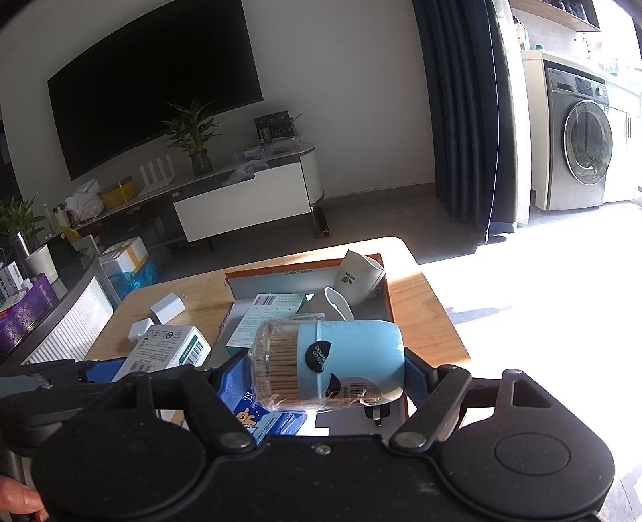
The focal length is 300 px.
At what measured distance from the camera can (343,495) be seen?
0.042m

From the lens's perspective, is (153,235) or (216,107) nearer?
(216,107)

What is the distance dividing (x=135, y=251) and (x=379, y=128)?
1434 mm

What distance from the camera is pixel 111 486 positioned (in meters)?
0.034

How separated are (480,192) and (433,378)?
50.46 inches

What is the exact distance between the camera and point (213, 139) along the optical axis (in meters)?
1.448

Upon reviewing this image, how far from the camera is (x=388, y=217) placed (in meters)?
1.526

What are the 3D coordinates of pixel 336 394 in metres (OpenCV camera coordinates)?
(0.005, 0.043, 0.111)

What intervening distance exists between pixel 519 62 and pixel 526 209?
68.4 cm

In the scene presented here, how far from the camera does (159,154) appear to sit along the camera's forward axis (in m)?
1.425

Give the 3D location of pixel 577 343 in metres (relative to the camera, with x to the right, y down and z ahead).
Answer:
(0.783, 0.190, 0.660)

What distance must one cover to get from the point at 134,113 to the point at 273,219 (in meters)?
1.080

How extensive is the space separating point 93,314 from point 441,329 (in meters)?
0.853

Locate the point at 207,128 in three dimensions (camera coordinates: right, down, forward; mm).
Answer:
(-576, -762, 1269)

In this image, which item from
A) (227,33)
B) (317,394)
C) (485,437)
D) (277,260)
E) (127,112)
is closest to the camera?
(485,437)

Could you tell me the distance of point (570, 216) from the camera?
1220 millimetres

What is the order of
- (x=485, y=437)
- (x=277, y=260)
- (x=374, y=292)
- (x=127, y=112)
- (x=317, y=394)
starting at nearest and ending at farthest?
1. (x=485, y=437)
2. (x=317, y=394)
3. (x=374, y=292)
4. (x=277, y=260)
5. (x=127, y=112)

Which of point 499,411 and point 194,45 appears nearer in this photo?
point 499,411

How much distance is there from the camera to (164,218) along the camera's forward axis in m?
1.575

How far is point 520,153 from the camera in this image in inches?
38.09

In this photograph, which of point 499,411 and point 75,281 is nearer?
point 499,411

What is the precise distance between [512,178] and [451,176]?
316 mm

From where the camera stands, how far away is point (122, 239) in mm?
1384
